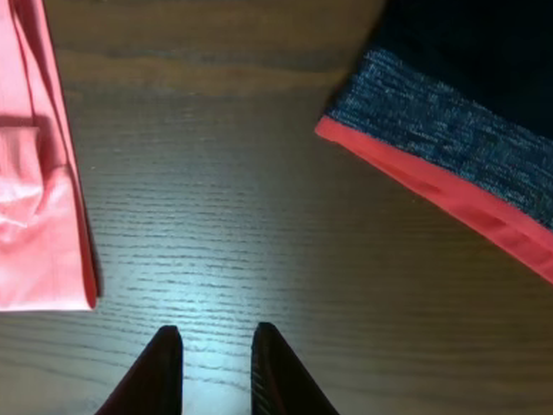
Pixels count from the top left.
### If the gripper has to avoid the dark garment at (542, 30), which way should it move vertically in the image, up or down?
down

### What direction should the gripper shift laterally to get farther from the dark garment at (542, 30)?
left

